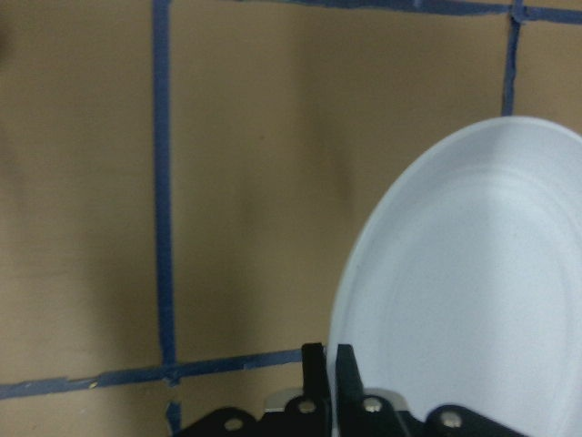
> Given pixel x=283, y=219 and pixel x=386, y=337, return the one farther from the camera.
pixel x=283, y=219
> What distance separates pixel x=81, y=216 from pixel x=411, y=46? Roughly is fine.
0.24 m
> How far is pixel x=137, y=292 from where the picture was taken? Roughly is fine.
0.27 m
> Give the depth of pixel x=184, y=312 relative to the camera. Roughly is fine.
0.28 m
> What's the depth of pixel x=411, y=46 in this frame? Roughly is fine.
0.29 m
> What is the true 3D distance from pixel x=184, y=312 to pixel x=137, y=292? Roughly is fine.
0.03 m
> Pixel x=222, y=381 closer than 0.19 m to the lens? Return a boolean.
false
